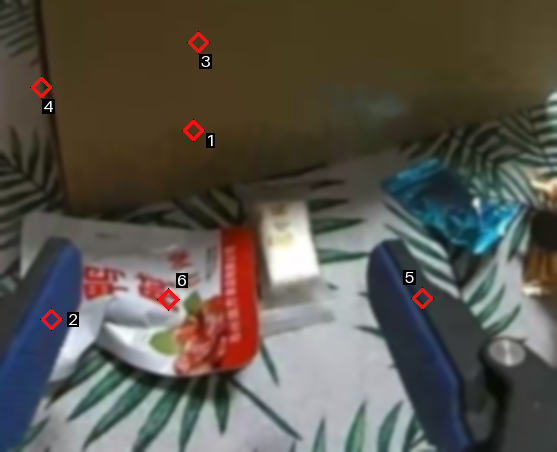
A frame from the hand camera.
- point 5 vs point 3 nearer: point 5
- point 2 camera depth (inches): 4
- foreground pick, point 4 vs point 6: point 6
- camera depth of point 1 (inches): 7
